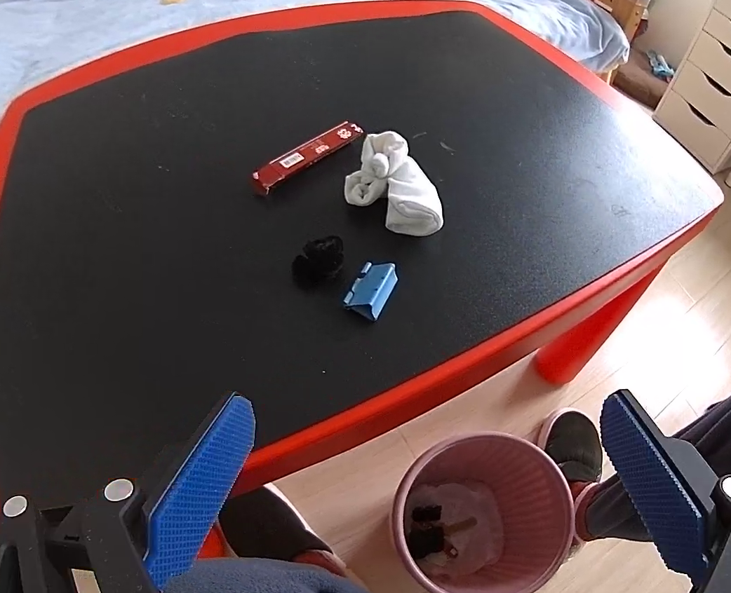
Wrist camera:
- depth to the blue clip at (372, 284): 24cm
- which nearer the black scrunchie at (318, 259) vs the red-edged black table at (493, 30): the black scrunchie
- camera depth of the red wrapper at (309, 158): 30cm
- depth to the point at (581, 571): 54cm
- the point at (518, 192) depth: 31cm
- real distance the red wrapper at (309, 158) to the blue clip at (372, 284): 12cm
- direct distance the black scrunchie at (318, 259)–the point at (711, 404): 92cm
